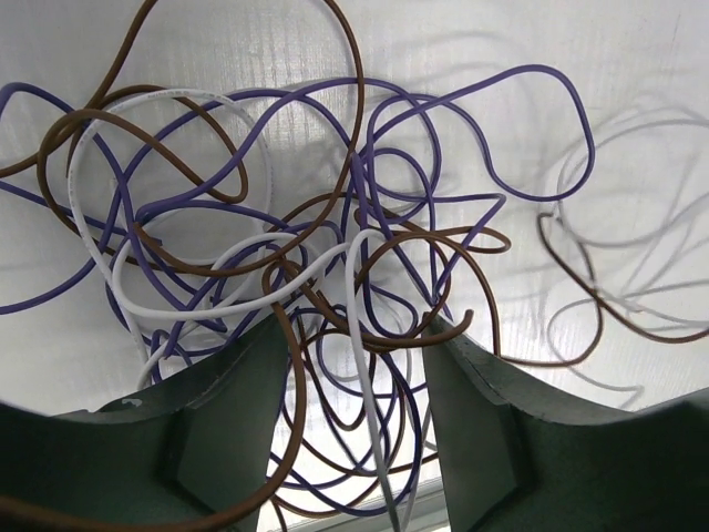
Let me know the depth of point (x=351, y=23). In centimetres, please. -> 12.3 centimetres.
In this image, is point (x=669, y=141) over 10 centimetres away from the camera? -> Yes.
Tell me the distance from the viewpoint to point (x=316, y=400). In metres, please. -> 0.173 metres.
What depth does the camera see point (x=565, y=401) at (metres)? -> 0.074 metres.
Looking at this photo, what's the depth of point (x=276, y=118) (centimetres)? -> 12.6 centimetres.
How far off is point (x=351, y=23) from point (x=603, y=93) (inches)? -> 4.0 inches.
